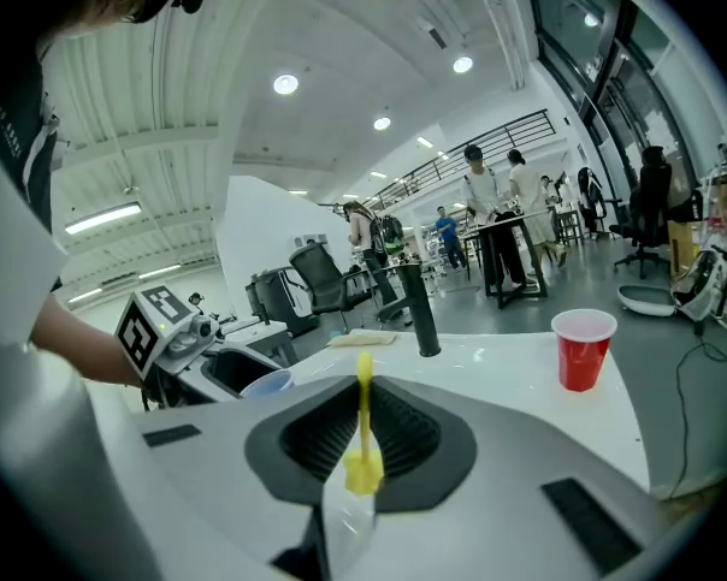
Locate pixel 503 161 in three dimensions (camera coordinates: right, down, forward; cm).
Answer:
(390.3, -358.5, 364.5)

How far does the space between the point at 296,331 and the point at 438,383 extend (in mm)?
2658

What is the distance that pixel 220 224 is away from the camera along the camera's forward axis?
2625 millimetres

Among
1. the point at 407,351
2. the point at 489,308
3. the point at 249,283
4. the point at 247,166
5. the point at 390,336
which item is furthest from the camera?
the point at 247,166

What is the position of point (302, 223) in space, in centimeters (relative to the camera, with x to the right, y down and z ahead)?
(-149.5, -165.2, 419.5)

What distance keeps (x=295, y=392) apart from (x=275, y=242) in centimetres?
407.9

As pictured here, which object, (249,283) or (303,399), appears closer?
(303,399)

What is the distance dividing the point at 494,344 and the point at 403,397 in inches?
11.63

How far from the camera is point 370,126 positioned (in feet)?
16.235

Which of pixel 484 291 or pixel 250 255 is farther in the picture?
pixel 250 255

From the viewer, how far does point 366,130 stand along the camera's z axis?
508.0 centimetres

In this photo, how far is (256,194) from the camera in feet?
11.128

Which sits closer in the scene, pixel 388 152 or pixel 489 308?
pixel 489 308

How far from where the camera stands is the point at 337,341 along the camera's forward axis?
53.4 centimetres

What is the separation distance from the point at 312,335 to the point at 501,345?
252.9 cm

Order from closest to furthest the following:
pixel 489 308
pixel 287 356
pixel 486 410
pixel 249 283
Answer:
pixel 486 410 < pixel 287 356 < pixel 489 308 < pixel 249 283

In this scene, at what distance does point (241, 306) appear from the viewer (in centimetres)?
268.1

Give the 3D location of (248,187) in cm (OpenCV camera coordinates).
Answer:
(-250.9, -224.3, 326.1)

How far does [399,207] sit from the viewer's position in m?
5.965

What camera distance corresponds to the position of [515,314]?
4.076 ft

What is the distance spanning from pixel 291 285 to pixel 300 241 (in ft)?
5.718

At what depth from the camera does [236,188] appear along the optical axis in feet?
9.896

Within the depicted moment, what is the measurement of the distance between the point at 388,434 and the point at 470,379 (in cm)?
22.0
